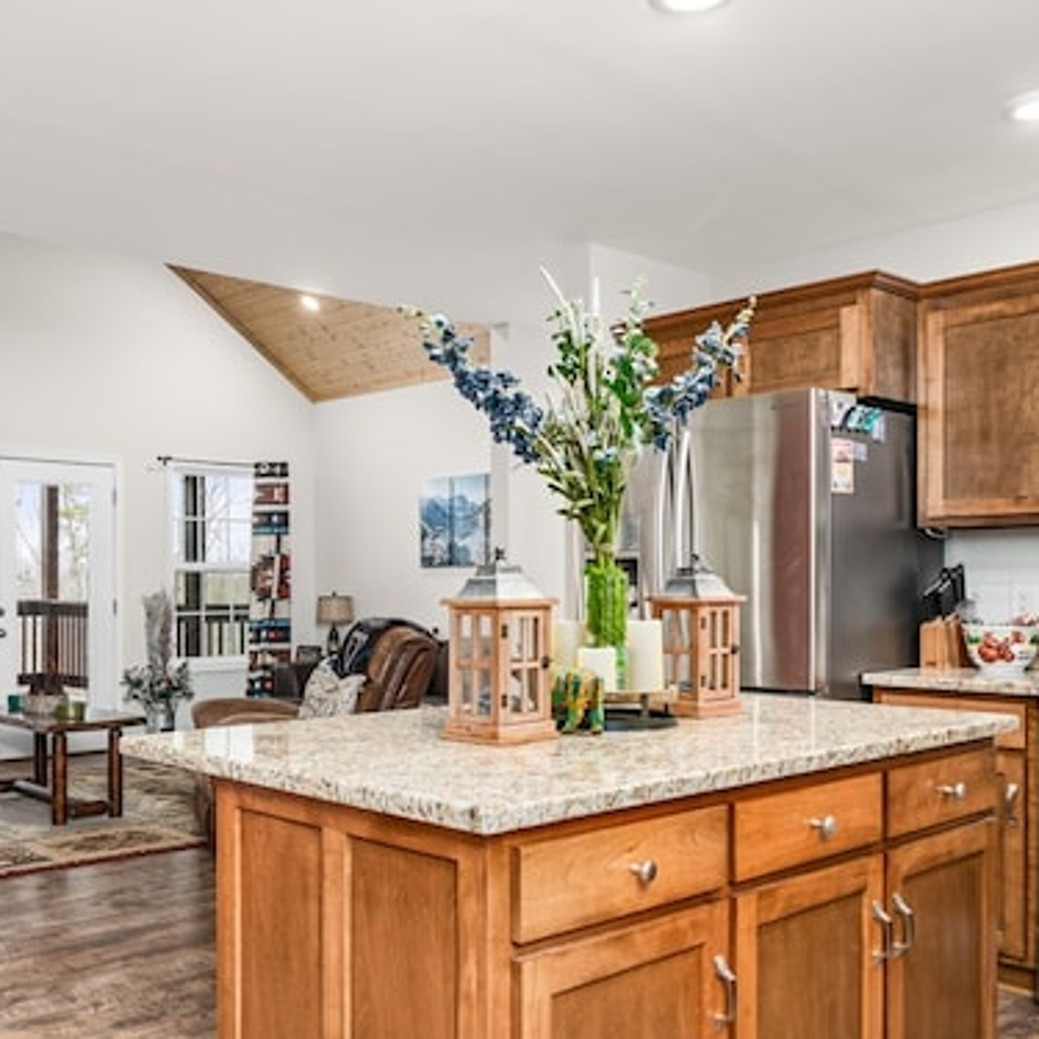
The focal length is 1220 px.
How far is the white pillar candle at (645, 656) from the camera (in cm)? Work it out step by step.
Endpoints: (644, 619), (645, 694)
True size ~ 14.3 cm
Size in the image = sqrt((645 - 644)**2 + (694 - 619)**2) = 75 px
Depth = focal length * true size / size in the image = 1220 * 14.3 / 75 = 232.6 cm
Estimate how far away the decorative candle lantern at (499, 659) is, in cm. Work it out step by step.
Endpoints: (499, 549), (499, 745)
True size ~ 33.6 cm
Size in the image = 745 - 549 = 196 px
Depth = focal length * true size / size in the image = 1220 * 33.6 / 196 = 209.1 cm
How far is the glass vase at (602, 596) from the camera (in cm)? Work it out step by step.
Endpoints: (604, 555), (607, 646)
True size ~ 17.4 cm
Size in the image = sqrt((607 - 604)**2 + (646 - 555)**2) = 91 px
Depth = focal length * true size / size in the image = 1220 * 17.4 / 91 = 233.3 cm
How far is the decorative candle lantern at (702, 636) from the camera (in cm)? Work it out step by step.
Endpoints: (693, 555), (693, 718)
True size ~ 33.3 cm
Size in the image = 718 - 555 = 163 px
Depth = focal length * true size / size in the image = 1220 * 33.3 / 163 = 249.2 cm
